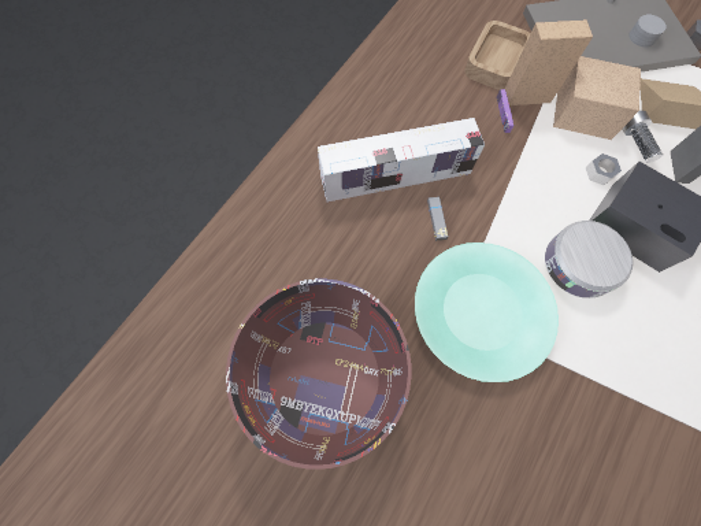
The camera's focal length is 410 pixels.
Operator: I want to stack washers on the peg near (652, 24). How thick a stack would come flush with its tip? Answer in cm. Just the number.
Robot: 2.1
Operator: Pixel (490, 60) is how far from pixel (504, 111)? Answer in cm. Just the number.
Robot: 9.6
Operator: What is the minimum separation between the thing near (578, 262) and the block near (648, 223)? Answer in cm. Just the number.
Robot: 0.7
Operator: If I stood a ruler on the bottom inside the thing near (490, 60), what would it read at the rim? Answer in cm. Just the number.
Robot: 1.6
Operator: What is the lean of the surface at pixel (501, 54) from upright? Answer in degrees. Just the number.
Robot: 90
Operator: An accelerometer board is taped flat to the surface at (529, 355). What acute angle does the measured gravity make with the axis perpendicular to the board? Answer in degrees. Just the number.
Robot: 18
